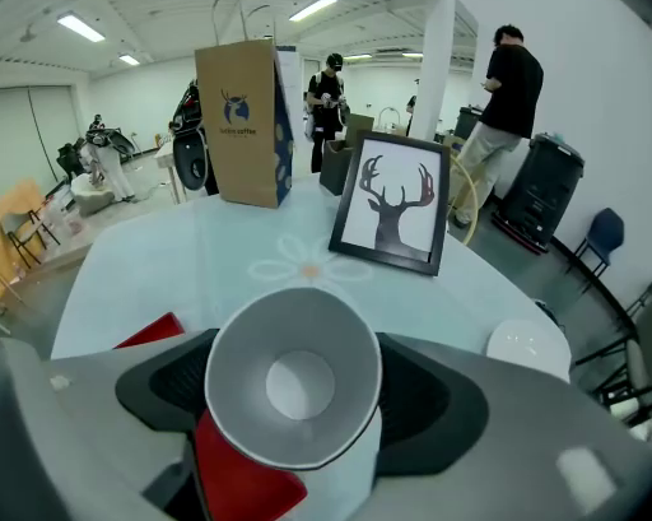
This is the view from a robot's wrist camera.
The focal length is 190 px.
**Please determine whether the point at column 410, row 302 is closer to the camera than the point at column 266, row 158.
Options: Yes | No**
Yes

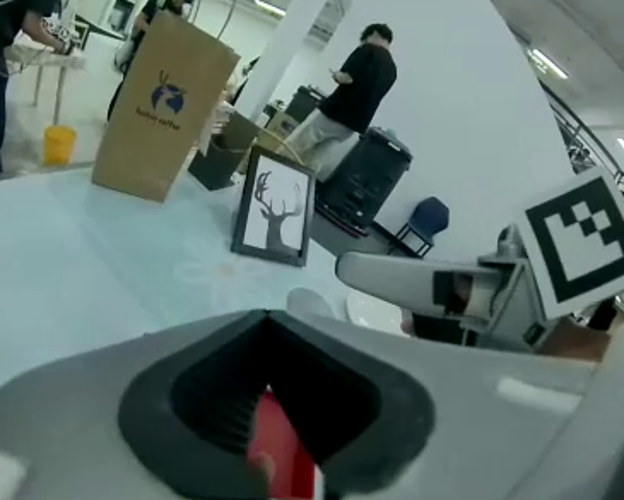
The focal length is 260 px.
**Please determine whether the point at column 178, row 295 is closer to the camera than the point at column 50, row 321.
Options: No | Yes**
No

